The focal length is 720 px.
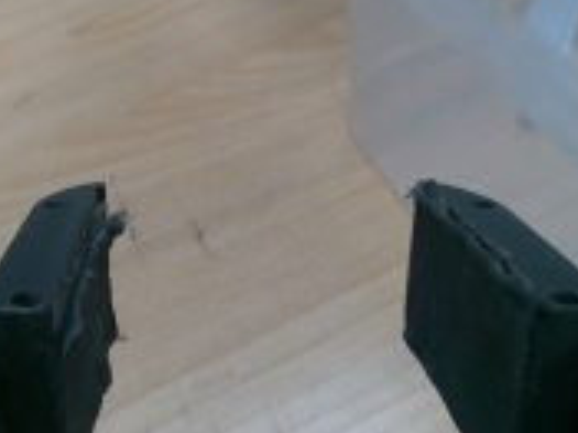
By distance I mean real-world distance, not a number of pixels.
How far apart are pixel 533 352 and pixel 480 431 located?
15 millimetres

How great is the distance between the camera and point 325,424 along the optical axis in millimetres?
214

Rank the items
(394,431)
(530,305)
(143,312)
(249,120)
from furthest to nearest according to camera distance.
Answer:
(249,120) > (143,312) > (394,431) > (530,305)

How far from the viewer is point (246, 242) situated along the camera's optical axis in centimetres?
24.5

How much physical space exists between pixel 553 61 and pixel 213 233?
0.433ft

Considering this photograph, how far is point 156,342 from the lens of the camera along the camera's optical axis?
228 millimetres

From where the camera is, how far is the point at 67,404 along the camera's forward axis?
2.96 inches

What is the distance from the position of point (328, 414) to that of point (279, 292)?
42mm

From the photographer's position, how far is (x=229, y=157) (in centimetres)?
26.3

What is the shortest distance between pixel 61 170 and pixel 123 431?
0.337ft

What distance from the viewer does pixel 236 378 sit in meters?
0.222

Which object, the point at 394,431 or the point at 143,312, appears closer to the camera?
the point at 394,431

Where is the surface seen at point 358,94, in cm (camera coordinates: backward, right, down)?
(-24.5, 2.2, -4.1)

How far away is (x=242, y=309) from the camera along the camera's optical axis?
233 mm

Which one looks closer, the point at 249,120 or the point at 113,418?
the point at 113,418

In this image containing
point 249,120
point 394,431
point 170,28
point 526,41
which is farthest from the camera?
point 170,28

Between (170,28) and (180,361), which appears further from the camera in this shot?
(170,28)

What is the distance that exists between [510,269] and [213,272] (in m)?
0.165

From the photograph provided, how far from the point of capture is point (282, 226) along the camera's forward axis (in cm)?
24.8

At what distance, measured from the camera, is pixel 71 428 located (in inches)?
2.99

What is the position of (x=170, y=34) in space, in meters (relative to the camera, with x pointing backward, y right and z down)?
(-0.296, -0.051, -0.076)

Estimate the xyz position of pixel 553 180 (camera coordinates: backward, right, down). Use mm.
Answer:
(-237, 81, -12)

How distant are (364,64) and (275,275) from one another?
0.074 m
